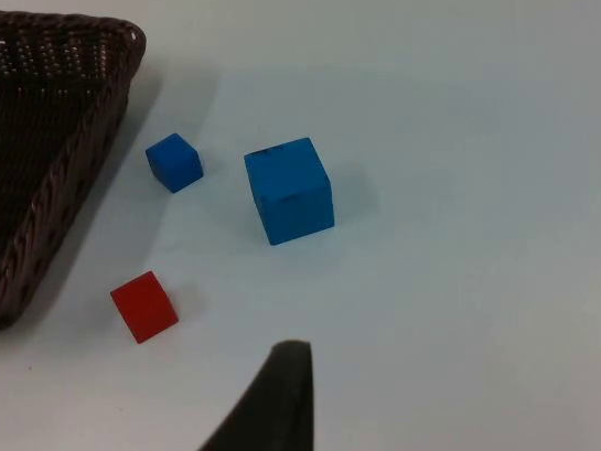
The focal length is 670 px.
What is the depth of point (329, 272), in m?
0.469
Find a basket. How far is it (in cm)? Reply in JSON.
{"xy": [55, 120], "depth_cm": 57.0}
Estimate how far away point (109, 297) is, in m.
0.468
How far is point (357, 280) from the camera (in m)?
0.464
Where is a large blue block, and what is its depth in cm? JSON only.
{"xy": [289, 190], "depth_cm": 45.4}
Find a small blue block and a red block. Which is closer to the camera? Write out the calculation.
Small blue block: pixel (173, 163), depth ~ 50.9 cm
Red block: pixel (145, 305), depth ~ 43.1 cm
Comparison: 43.1 < 50.9
Closer to the camera: red block
